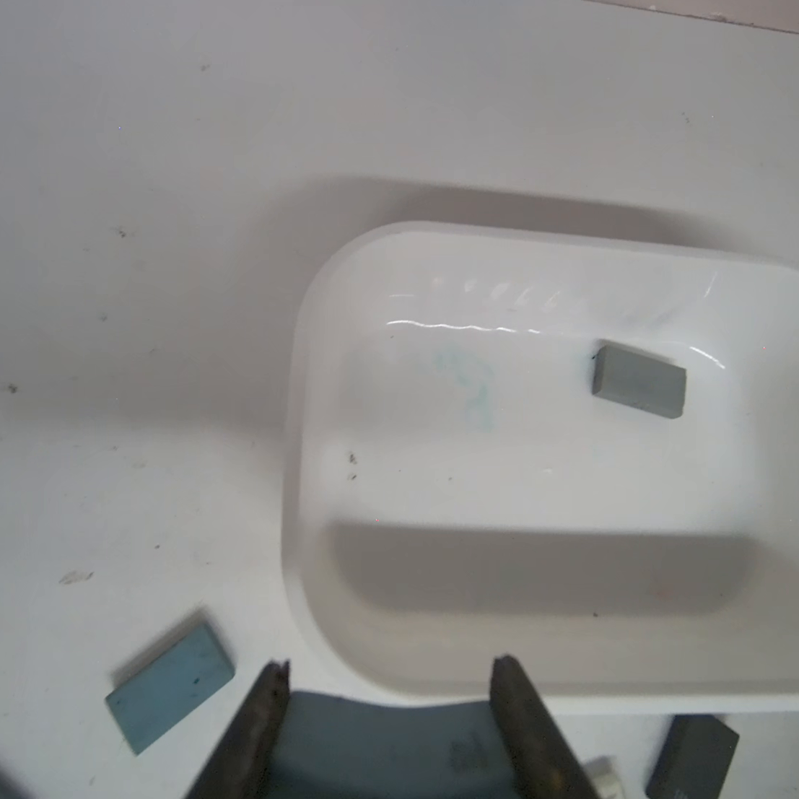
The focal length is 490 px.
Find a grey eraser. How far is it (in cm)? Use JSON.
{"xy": [637, 378], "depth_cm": 24.6}
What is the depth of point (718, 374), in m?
0.261
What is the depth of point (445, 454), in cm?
23.3
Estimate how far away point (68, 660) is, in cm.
20.2
